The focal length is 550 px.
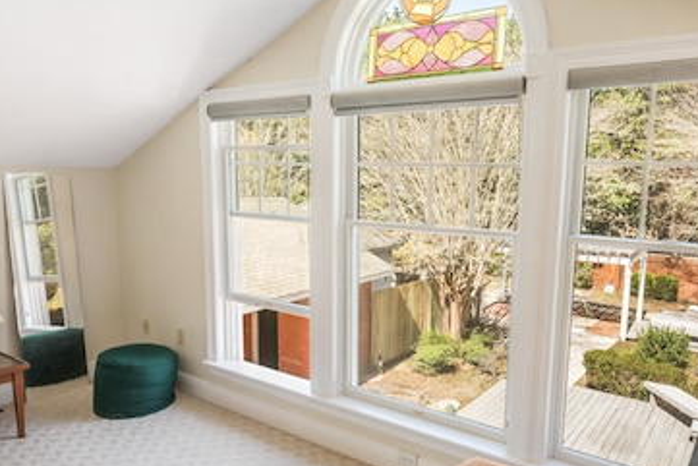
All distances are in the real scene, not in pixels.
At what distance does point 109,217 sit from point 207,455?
2079mm

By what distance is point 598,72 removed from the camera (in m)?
2.11

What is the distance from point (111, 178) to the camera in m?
4.26

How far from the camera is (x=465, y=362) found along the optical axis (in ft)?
9.09

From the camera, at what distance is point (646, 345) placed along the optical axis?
2231 mm

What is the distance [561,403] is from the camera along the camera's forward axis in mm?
2392

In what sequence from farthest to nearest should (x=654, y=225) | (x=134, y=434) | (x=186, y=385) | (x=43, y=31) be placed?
1. (x=186, y=385)
2. (x=134, y=434)
3. (x=43, y=31)
4. (x=654, y=225)

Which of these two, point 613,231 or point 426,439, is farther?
point 426,439

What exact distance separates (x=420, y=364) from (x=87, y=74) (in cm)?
230

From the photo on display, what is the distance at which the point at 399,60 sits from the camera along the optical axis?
9.20ft

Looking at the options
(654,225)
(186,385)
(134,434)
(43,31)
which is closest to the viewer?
(654,225)

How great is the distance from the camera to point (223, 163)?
12.0 ft

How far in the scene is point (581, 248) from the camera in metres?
2.29

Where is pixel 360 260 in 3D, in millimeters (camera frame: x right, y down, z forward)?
(71, 156, 3070)

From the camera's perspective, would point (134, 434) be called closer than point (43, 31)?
No

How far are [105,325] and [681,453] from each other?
3.84 meters

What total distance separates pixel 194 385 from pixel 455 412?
1.96 m

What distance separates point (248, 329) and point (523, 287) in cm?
201

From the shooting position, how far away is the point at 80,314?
4.10m

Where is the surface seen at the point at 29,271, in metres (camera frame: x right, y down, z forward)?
(-2.17, 0.27, 3.90)

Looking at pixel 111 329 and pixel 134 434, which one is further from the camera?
pixel 111 329

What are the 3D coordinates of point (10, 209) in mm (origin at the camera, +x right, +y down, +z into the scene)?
(-2221, -145, 3784)

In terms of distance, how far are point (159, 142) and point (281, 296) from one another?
142cm
